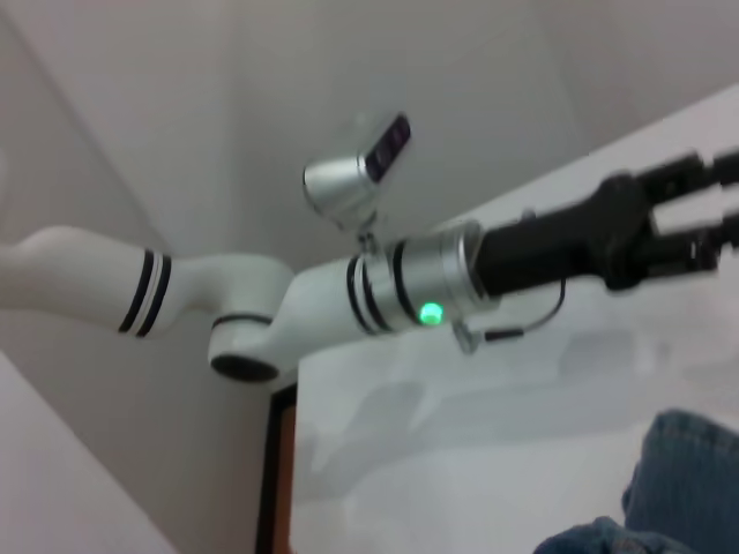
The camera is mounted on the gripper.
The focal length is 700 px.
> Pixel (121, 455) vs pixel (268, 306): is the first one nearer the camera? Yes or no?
no
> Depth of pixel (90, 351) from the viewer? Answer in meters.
1.401 m
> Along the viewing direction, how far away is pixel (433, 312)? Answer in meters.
0.425 m
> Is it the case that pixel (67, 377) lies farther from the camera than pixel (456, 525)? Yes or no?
yes
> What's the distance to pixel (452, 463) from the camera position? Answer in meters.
0.496 m
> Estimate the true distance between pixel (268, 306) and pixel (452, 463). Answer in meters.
0.171 m
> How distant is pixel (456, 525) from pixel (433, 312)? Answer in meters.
0.140 m
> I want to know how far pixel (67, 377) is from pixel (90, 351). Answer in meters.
0.084 m
